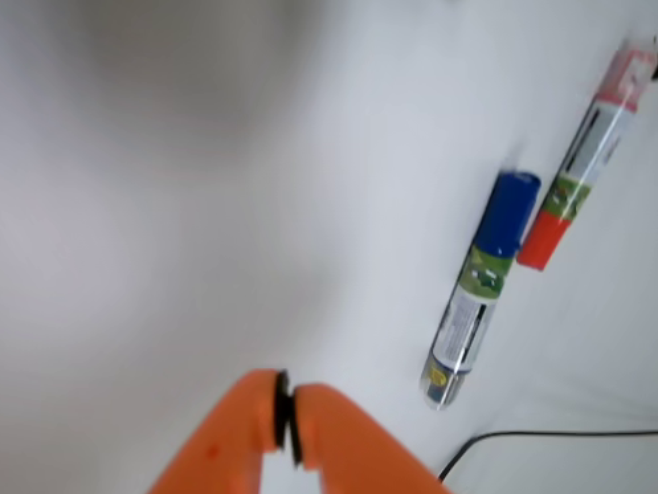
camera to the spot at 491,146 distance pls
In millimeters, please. ~177 millimeters
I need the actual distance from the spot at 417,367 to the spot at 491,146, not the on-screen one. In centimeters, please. ~12.1 centimeters
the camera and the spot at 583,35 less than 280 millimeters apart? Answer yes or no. yes
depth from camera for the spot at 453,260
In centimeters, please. ~20.3 centimeters
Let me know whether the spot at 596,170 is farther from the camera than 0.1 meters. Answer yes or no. yes
